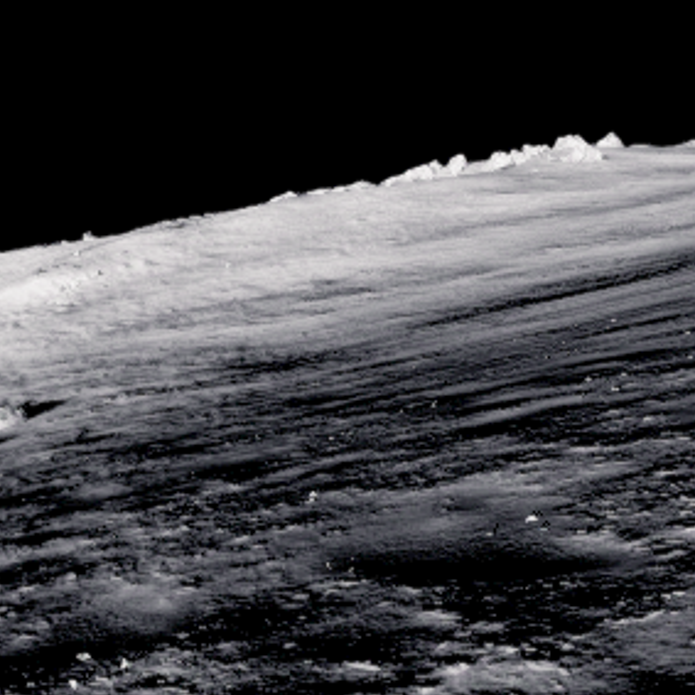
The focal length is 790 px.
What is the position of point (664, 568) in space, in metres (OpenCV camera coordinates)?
(1.05, 0.73, 3.19)

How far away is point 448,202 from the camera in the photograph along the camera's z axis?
3008 inches

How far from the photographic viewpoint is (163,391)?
79.7 ft

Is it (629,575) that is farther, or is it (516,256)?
(516,256)

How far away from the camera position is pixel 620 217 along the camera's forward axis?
55139mm

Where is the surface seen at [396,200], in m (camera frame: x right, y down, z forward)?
(4.50, -14.98, 79.82)

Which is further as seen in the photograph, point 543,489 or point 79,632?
point 543,489

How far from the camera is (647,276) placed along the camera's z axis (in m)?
25.8

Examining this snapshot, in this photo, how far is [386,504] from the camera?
4.86 meters

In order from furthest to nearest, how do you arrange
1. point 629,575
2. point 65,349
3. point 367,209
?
point 367,209
point 65,349
point 629,575

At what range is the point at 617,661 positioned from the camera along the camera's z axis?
2.58m

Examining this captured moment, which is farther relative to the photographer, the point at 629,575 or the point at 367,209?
the point at 367,209

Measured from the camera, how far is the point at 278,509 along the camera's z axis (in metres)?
5.35

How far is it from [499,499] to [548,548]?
0.87m

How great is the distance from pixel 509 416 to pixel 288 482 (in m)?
1.93

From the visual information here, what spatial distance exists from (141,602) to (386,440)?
3.43 meters

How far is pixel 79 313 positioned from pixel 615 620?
196 ft

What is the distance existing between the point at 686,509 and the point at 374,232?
64133mm

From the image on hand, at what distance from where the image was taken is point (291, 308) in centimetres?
4470

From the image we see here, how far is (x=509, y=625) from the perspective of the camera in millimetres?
2952

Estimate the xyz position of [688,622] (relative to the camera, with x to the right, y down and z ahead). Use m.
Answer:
(0.96, 0.78, 2.74)

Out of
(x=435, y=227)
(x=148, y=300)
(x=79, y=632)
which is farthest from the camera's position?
(x=435, y=227)

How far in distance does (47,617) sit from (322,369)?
14.7m
